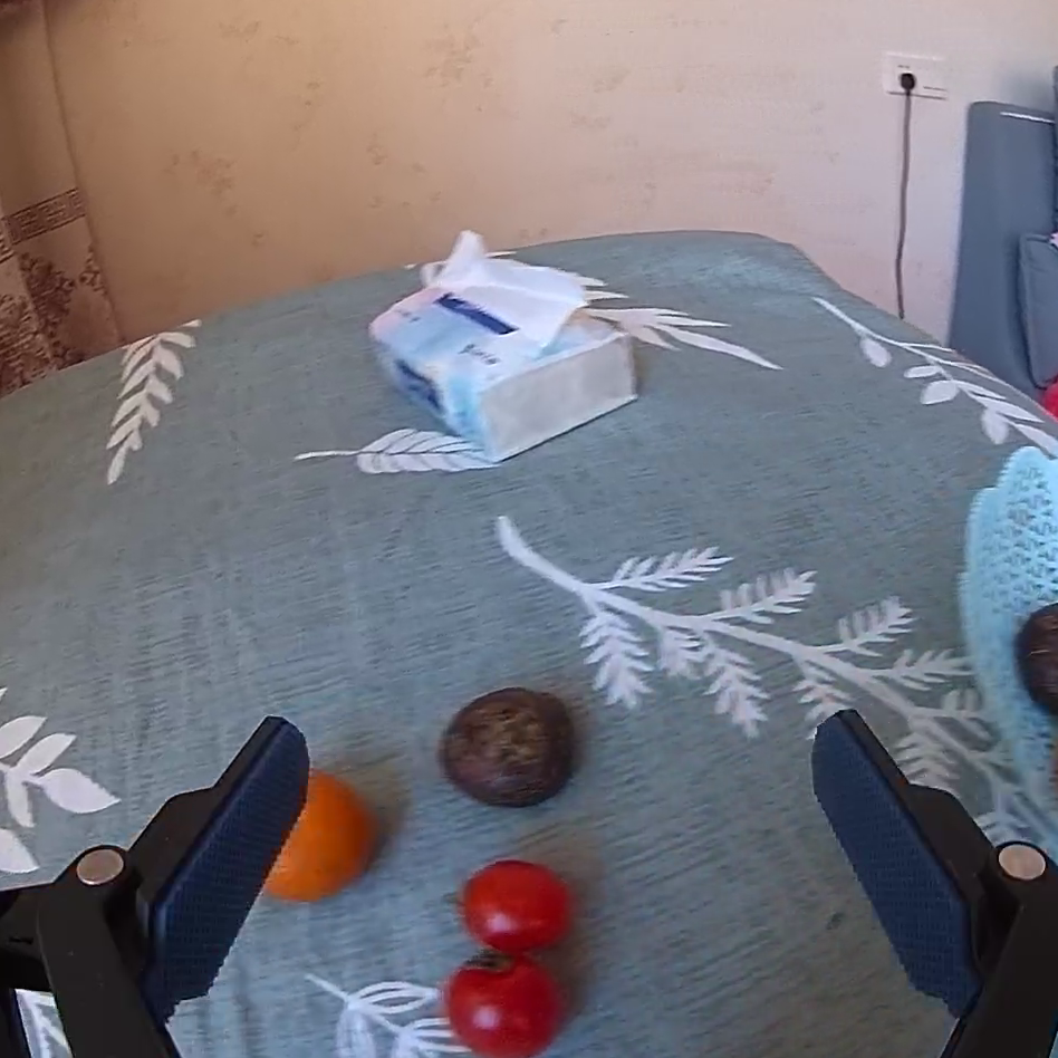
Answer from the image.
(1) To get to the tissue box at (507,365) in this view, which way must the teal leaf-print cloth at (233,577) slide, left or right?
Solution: right
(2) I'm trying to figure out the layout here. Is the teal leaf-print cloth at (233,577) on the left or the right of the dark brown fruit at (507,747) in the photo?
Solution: left
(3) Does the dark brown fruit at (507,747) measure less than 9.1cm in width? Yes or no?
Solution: yes
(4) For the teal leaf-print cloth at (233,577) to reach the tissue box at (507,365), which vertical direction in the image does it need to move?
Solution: up
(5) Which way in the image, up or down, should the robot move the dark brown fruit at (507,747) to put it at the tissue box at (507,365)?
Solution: up
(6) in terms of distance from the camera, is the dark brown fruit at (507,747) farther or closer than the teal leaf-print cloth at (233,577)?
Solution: closer
